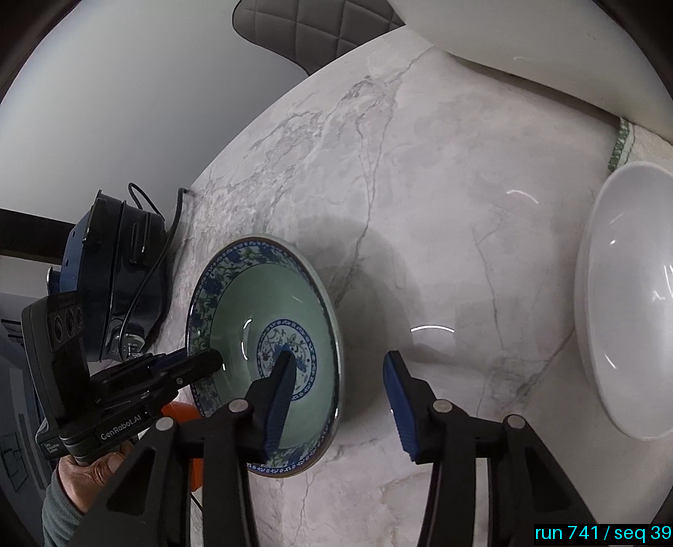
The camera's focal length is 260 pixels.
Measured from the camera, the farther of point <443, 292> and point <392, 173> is point <392, 173>.
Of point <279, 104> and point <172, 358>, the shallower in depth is point <172, 358>.
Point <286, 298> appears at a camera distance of 173 mm.
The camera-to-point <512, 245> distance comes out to 114 mm.
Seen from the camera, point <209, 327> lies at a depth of 188 mm.
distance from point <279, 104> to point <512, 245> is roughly 292 mm
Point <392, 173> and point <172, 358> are 214 mm apart.
